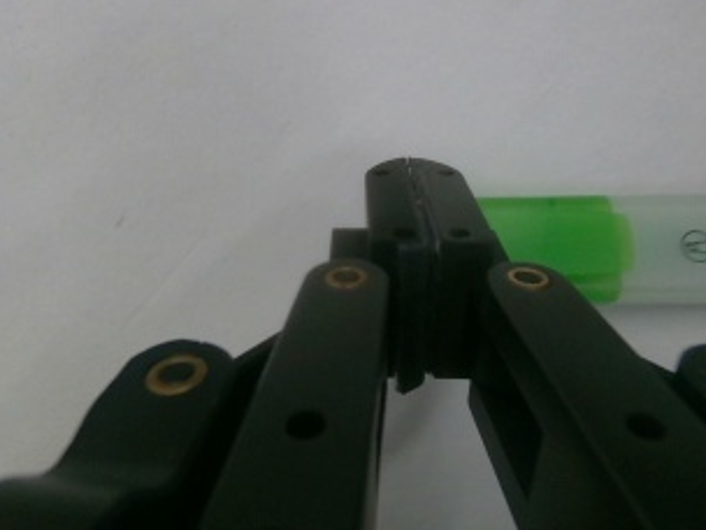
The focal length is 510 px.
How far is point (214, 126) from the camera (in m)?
0.123
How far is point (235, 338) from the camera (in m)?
0.113
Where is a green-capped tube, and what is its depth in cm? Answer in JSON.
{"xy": [665, 247], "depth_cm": 10.9}
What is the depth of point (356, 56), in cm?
12.7
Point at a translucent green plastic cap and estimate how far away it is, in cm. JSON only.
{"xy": [560, 233], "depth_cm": 10.2}
